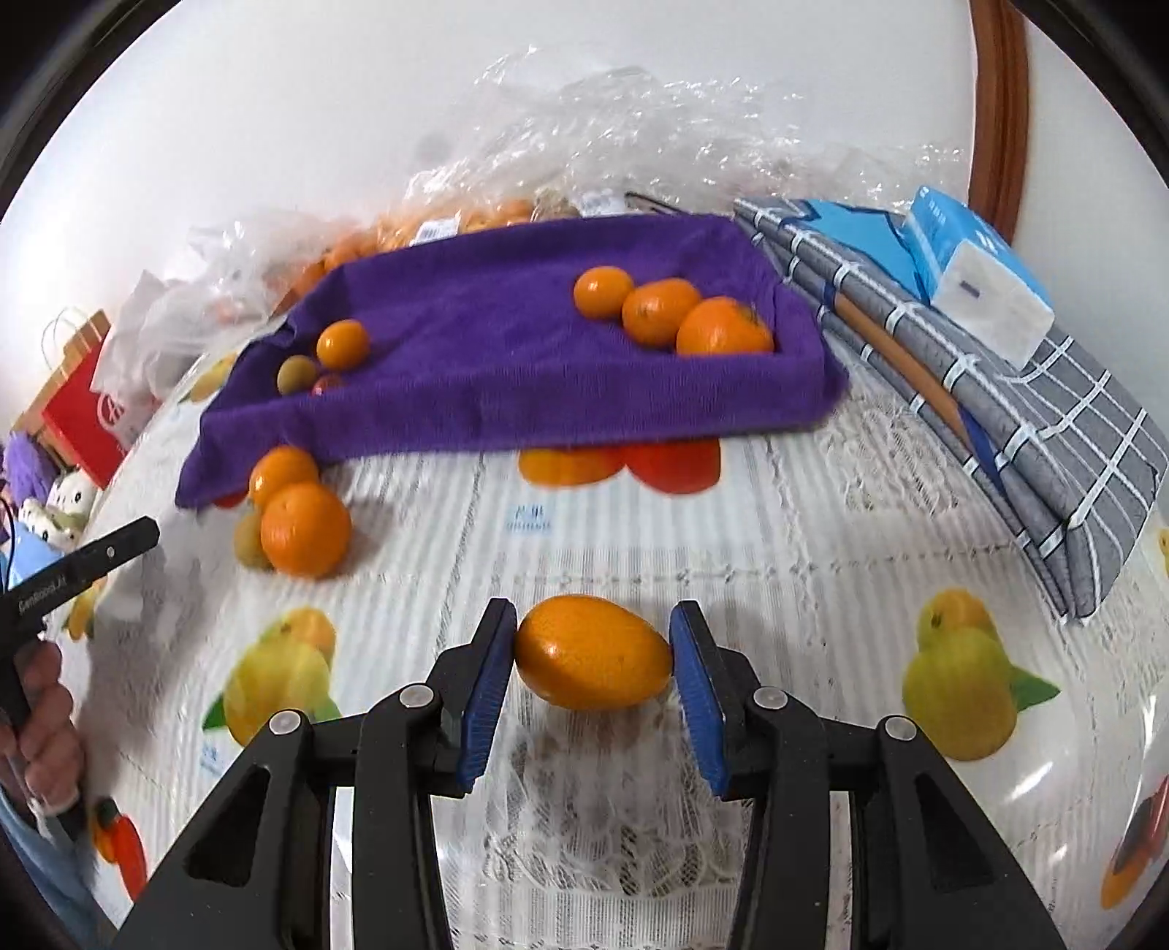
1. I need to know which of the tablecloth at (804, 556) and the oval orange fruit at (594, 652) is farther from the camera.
The tablecloth.
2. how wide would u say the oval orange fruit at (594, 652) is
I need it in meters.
Roughly 0.038 m.
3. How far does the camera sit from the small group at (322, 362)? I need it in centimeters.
Roughly 23.2 cm.
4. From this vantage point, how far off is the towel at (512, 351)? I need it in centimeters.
Roughly 23.1 cm.
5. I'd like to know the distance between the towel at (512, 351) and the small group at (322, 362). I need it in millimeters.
Roughly 123 mm.
